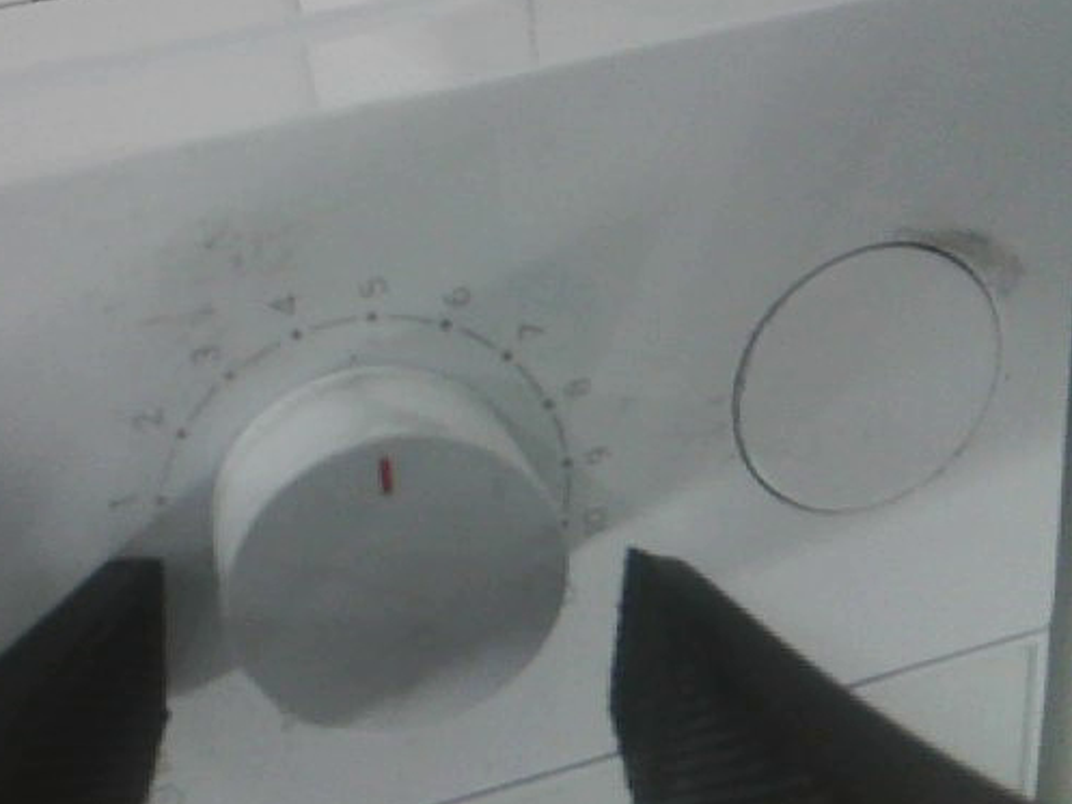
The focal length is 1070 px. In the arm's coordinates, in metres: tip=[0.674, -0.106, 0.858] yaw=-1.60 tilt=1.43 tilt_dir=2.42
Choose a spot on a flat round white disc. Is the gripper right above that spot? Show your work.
Flat round white disc: pixel (870, 380)
Going straight down, the gripper lands at: (452, 622)
Error right in the picture ≈ -0.017 m (measured parallel to the ground, though from here the point appears right of the landing spot)
Error up in the picture ≈ -0.001 m
Picture right, in the arm's axes = (cos(yaw), sin(yaw)) = (cos(-1.60), sin(-1.60)) = (-0.029, -1.000)
Picture up, in the arm's axes = (-sin(yaw), cos(yaw)) = (1.000, -0.029)
Move = error right * picture right + error up * picture up = -0.017 * (-0.029, -1.000) + (-0.001) * (1.000, -0.029) = (-0.001, 0.017) m
Target = tip + move = (0.674, -0.106) + (-0.001, 0.017) = (0.673, -0.089) m
Length of the move = sqrt((-0.001)^2 + 0.017^2) = 0.017 m
Lined up (within 0.02 m)? 0.017 < 0.02, so yes
